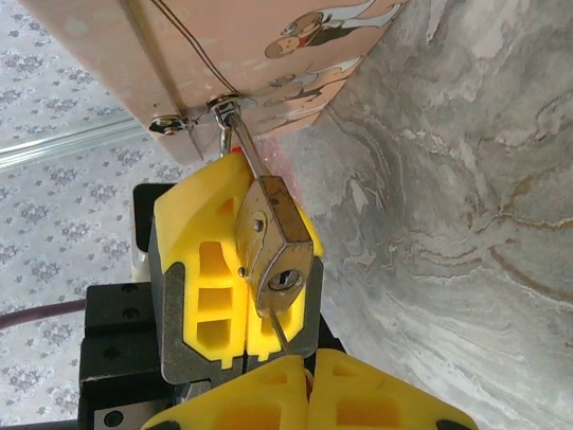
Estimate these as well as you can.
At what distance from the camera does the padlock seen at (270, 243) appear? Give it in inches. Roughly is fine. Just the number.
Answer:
4
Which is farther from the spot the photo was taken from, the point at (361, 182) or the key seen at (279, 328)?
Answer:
point at (361, 182)
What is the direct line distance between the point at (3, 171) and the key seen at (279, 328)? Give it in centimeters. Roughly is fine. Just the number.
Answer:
89
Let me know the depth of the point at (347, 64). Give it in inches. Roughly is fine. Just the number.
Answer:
6
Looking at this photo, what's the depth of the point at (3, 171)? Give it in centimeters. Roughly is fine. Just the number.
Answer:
82
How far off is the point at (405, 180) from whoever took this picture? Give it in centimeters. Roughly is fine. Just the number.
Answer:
15
